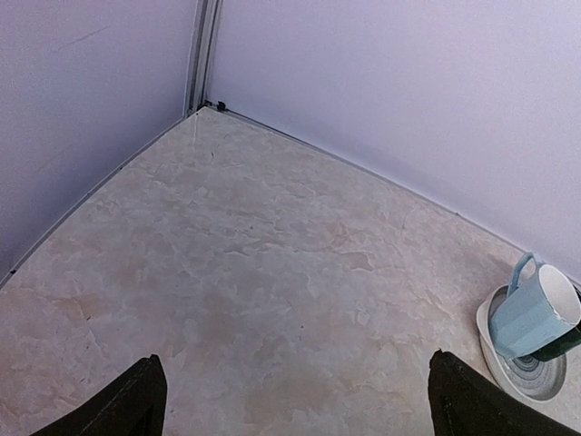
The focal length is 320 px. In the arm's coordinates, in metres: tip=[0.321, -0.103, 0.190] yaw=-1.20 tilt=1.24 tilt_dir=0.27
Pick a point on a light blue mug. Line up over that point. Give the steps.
Light blue mug: at (539, 311)
Spot straight below the gripper: (232, 432)
Gap right in the picture ≈ 0.292 m
Gap up in the picture ≈ 0.077 m
Picture right, in the arm's axes = (cos(yaw), sin(yaw)) = (cos(-1.20), sin(-1.20)) = (0.362, -0.932)
Picture up, in the arm's axes = (-sin(yaw), cos(yaw)) = (0.932, 0.362)
Move = gap right * picture right + gap up * picture up = 0.292 * (0.362, -0.932) + 0.077 * (0.932, 0.362) = (0.177, -0.244) m
New position = tip + move = (0.321, -0.103) + (0.177, -0.244) = (0.498, -0.347) m
Distance to move = sqrt(0.177^2 + (-0.244)^2) = 0.301 m
Already lined up (within 0.02 m)? 0.301 >= 0.02, so no
